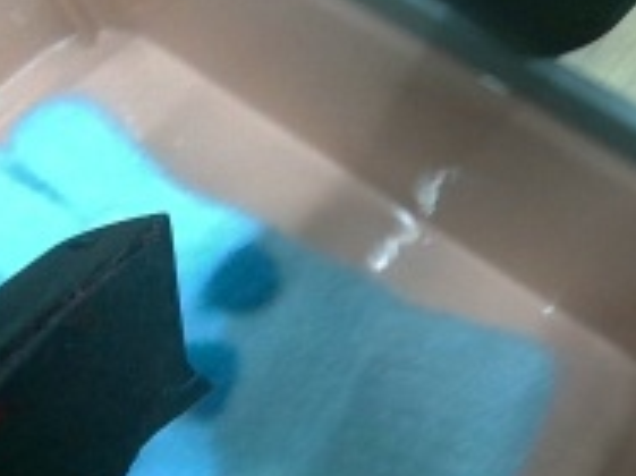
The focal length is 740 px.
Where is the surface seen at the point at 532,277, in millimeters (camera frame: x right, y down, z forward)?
(58, 11, 194)

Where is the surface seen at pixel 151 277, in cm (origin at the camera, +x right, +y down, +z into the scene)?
(-1.7, 0.4, 8.4)

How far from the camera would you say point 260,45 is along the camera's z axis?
20.8cm

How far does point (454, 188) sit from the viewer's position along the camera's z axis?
0.19 metres

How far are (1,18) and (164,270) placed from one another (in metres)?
0.20

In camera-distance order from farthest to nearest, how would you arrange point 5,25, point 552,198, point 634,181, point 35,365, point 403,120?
point 5,25 > point 403,120 > point 552,198 > point 634,181 > point 35,365

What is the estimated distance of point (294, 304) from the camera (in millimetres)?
141

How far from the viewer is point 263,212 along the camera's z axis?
0.743 ft

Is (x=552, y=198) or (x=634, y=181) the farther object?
(x=552, y=198)

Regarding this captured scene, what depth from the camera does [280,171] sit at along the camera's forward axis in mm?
231

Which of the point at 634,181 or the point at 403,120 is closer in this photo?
the point at 634,181

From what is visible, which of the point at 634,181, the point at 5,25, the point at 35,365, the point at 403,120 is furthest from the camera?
the point at 5,25

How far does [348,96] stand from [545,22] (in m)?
0.12

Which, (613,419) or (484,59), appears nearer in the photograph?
(484,59)

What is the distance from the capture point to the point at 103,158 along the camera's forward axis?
0.506 feet

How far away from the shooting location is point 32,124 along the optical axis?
0.16m

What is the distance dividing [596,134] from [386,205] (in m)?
0.10

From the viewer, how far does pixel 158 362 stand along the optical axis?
0.09 metres

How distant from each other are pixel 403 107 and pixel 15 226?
0.277 ft

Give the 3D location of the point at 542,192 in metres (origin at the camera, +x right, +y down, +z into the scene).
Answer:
(0.050, -0.010, 0.158)

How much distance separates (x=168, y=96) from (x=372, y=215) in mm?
81

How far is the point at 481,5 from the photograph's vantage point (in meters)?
0.07
